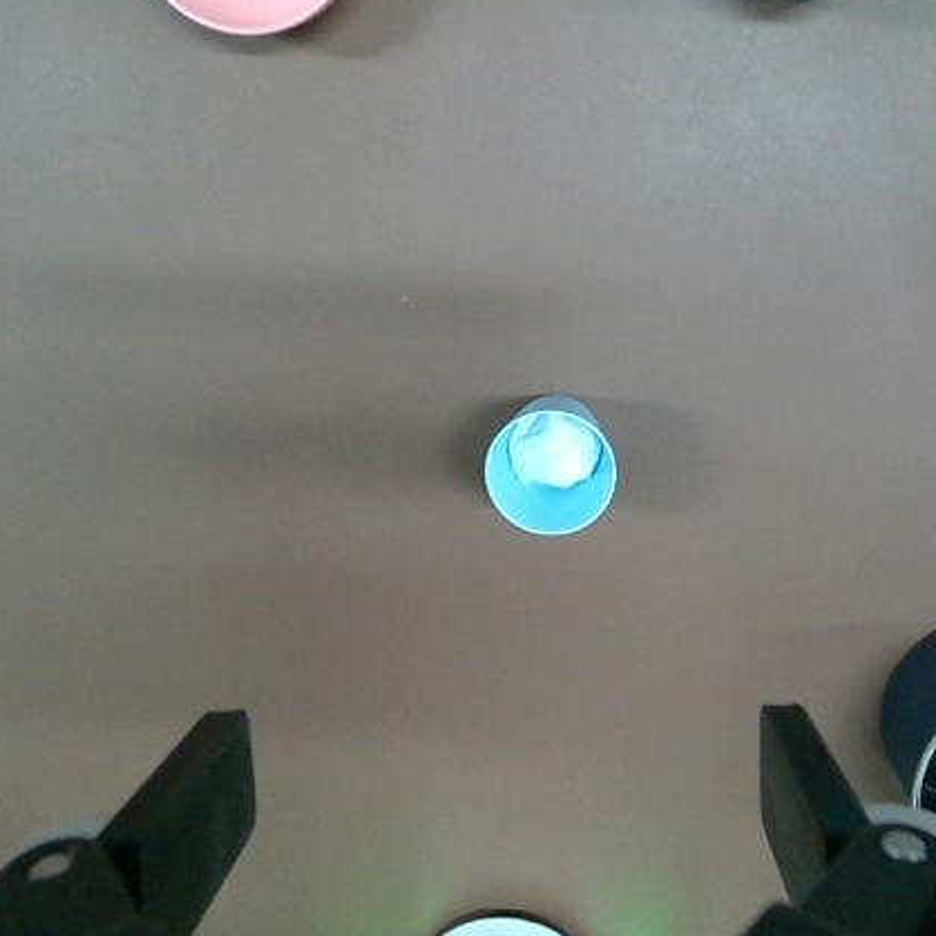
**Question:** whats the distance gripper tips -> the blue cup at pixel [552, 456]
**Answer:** 40.5 cm

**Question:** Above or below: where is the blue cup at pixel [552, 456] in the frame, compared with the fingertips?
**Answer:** above

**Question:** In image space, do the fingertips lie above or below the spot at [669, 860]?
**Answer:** above

